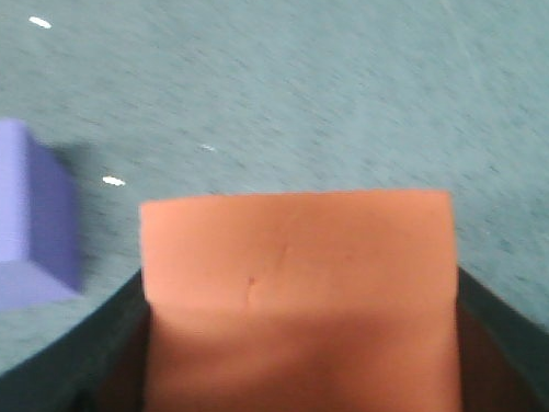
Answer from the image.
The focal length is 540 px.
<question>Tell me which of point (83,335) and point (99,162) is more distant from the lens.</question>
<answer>Point (99,162)</answer>
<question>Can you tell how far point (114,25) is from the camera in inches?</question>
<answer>12.6 inches</answer>
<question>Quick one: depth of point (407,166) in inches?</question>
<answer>11.1 inches</answer>
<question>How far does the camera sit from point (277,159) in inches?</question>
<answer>11.2 inches</answer>
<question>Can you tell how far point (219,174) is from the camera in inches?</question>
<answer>11.1 inches</answer>
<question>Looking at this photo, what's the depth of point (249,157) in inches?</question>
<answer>11.2 inches</answer>
